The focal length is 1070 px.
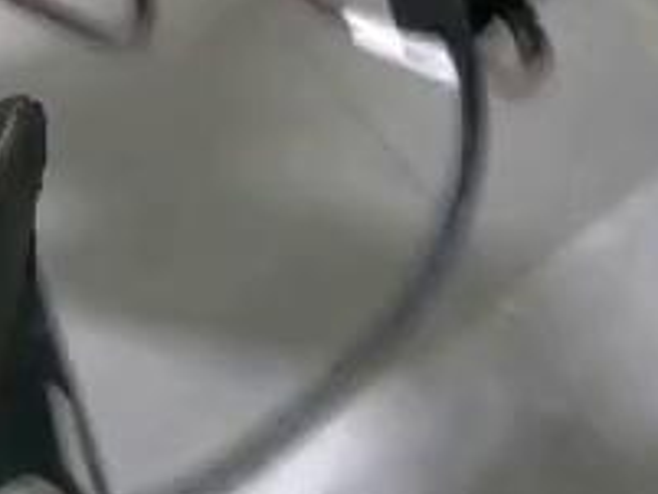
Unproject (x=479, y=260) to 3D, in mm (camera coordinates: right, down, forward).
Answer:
(127, 10, 906)

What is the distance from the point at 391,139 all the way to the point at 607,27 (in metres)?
0.18

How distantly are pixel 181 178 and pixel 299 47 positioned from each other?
12.5 centimetres

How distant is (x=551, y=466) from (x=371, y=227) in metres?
0.24

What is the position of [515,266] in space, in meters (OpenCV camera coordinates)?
(0.161, 0.016, 0.921)

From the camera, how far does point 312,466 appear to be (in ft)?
3.28

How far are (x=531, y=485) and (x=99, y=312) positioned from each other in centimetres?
36.1

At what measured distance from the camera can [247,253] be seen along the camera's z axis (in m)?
0.81

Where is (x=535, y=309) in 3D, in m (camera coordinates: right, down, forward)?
(0.179, 0.053, 0.930)

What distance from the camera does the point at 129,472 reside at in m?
0.95

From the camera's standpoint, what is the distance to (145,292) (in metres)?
0.81

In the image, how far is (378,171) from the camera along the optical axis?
2.618 feet

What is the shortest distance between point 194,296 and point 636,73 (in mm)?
380

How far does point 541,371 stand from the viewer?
0.90 meters

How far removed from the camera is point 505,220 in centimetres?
87.8

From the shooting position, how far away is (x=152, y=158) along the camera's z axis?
0.73 m

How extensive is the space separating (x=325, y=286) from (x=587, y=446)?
24.1 centimetres

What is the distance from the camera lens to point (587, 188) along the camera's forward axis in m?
0.88
